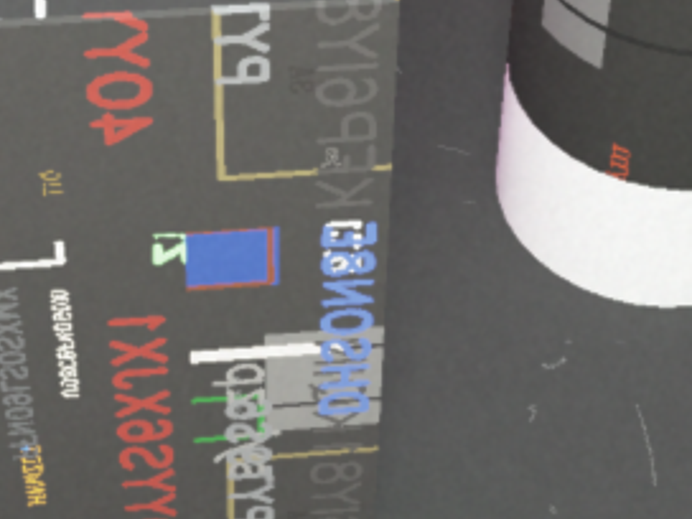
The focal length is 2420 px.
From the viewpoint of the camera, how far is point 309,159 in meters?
0.398

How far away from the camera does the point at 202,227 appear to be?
409 millimetres

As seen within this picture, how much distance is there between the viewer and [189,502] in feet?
1.546

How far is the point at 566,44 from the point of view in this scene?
1.673 feet

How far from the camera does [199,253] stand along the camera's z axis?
16.29 inches

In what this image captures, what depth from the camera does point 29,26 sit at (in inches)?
14.50

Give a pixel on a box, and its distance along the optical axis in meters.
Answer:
(113, 220), 0.405 meters
